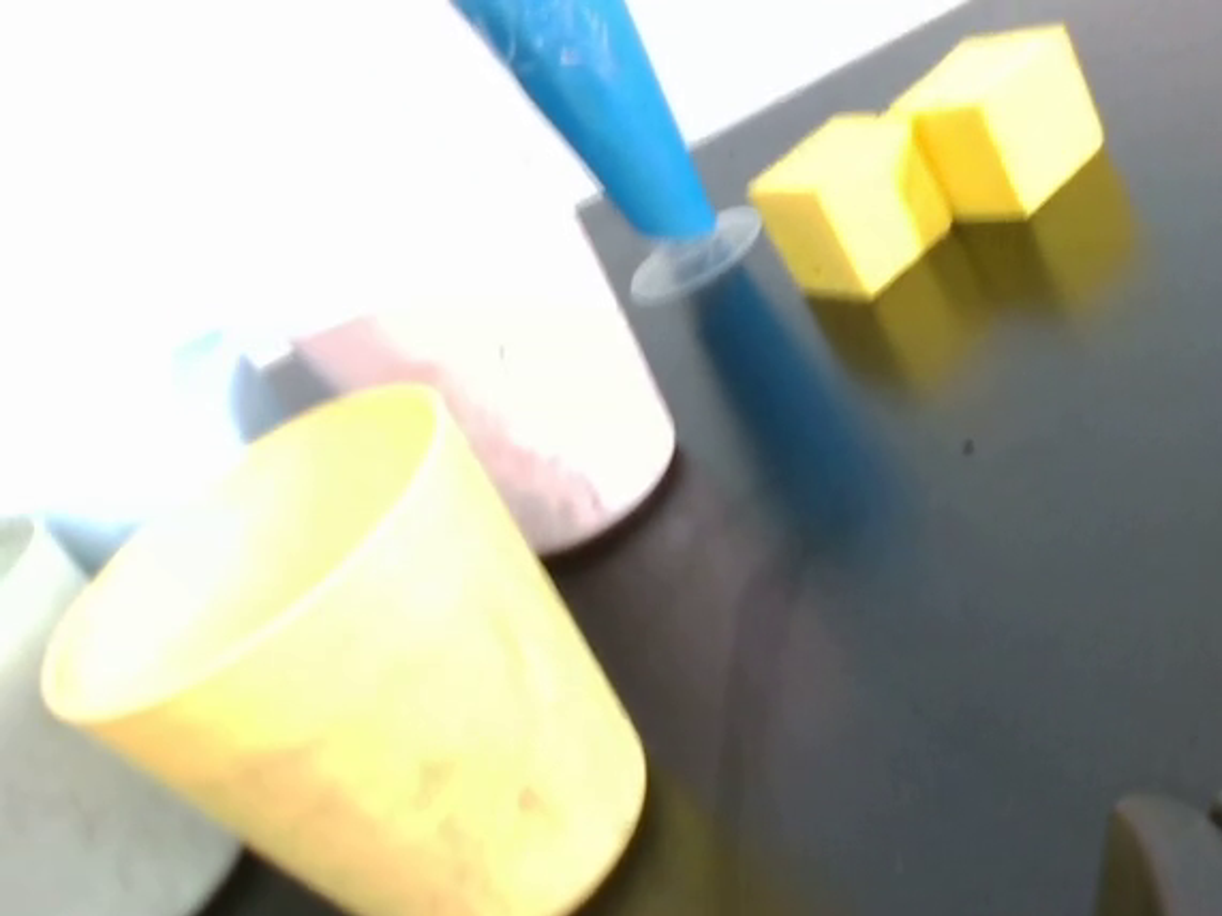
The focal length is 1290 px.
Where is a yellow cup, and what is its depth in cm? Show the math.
Position in the image: (334, 651)
Edge pixels: (202, 806), (554, 594)
Span in pixels = √((554 − 202)² + (806 − 594)²) = 411 px
Real span ≈ 6.6 cm
Distance = focal length × real span / span in pixels = 1290 × 6.6 / 411 = 20.7 cm
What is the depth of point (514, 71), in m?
0.397
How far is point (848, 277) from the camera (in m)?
0.373
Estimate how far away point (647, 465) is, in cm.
34.3
